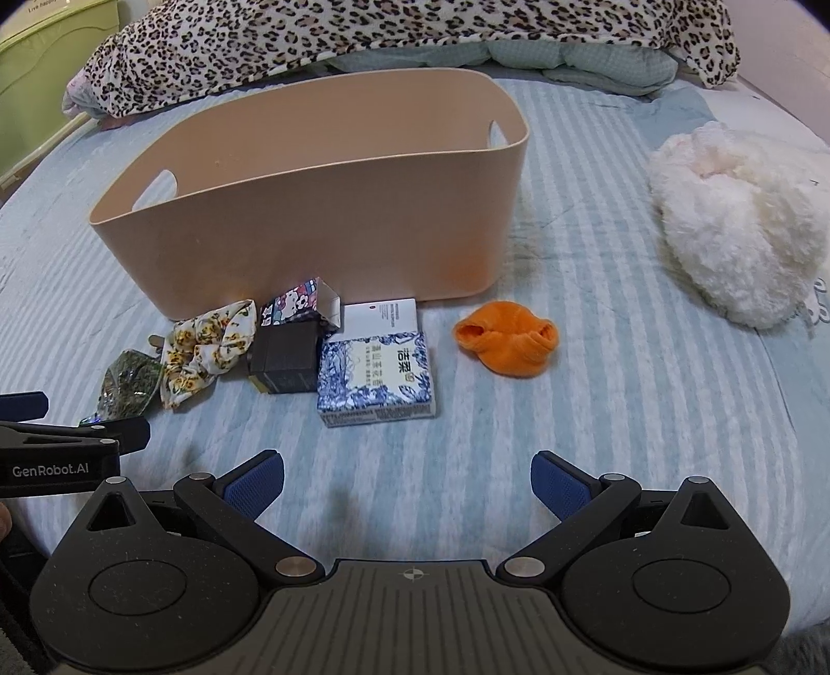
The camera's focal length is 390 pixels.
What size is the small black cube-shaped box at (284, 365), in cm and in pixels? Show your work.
True size: about 4.1 cm
Edges: (284, 324), (284, 392)
Apparent size = 392 - 324 = 68 px
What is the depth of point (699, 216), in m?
0.21
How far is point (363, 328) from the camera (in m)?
0.23
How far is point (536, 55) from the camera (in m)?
0.52
